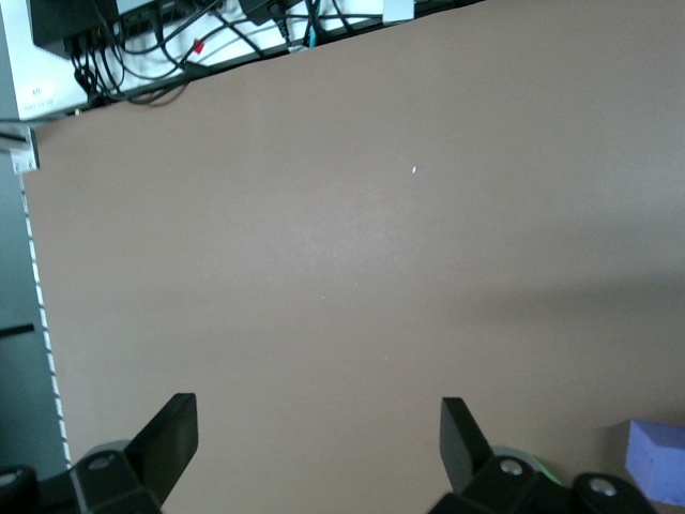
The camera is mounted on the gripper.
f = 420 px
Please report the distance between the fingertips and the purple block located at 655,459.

43.7 cm

